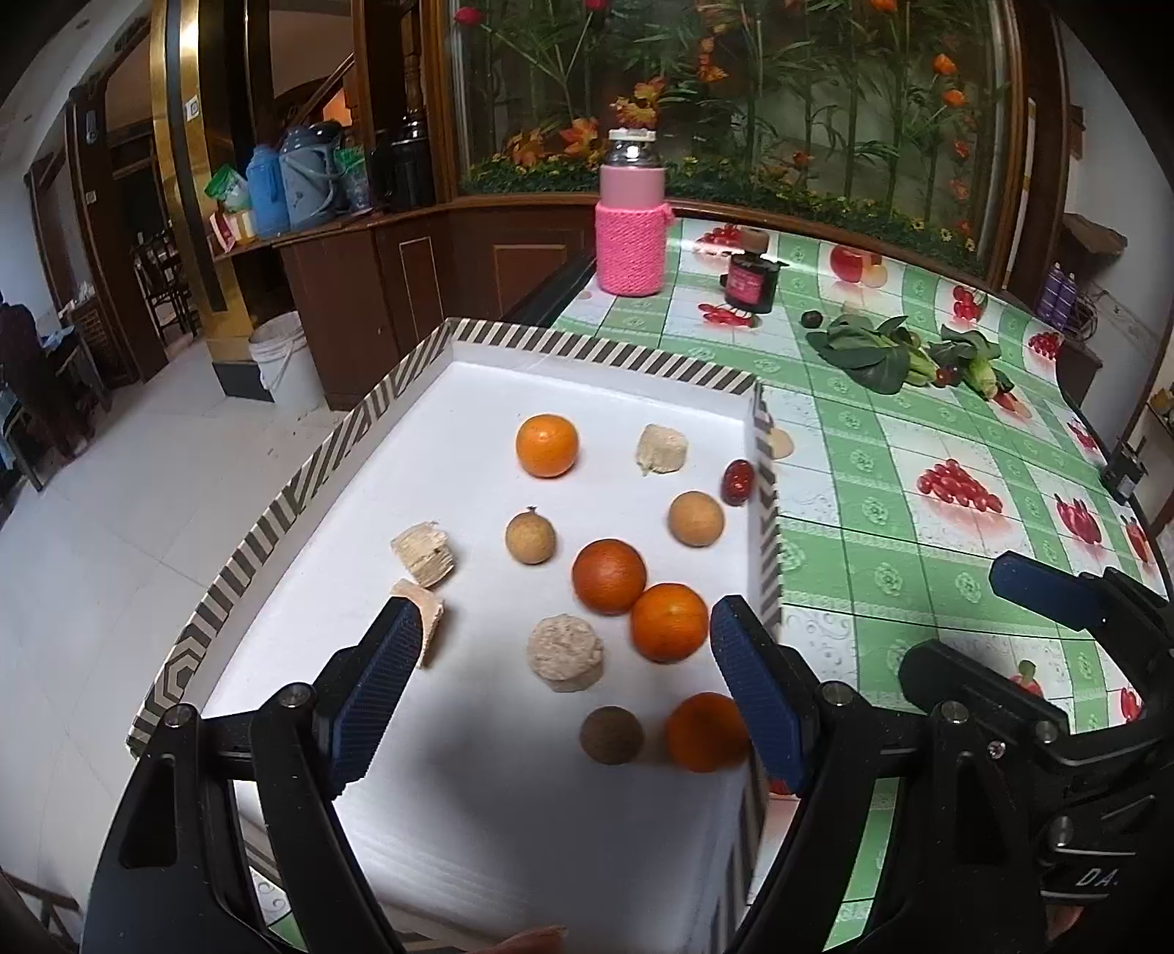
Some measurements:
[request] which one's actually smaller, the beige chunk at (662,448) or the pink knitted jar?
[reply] The beige chunk.
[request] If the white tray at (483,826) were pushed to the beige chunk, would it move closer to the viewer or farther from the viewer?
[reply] Farther.
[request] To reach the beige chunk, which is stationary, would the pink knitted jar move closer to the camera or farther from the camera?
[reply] Closer.
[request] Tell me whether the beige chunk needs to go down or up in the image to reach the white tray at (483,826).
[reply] Down.
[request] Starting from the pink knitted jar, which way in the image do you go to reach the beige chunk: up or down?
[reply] Down.
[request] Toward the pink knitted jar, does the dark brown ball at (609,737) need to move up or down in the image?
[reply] Up.
